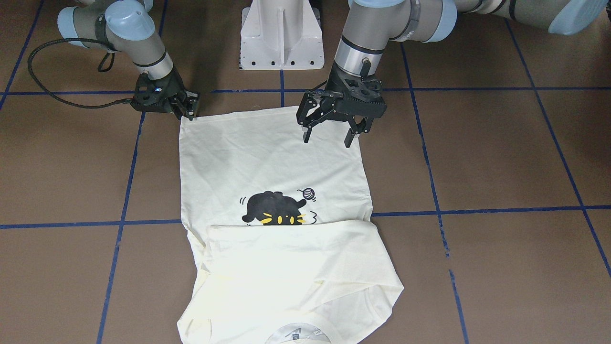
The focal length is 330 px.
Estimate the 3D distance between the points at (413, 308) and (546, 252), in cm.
37.9
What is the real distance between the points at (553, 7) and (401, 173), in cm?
47.5
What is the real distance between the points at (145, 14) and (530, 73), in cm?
112.7
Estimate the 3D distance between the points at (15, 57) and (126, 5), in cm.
67.5
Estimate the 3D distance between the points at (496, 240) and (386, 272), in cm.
31.0
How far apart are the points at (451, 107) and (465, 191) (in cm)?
27.9
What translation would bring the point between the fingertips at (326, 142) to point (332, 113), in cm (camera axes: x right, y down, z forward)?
0.7, -4.6, -7.2
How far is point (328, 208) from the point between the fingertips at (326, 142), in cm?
21.9
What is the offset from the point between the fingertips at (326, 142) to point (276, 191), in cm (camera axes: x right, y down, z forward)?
-12.1, 11.3, 16.4
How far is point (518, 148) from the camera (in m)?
0.959
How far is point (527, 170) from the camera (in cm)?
92.7
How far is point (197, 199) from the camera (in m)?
0.839
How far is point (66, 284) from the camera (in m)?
0.750
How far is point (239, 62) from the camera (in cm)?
103.2
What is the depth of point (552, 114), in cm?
101.4
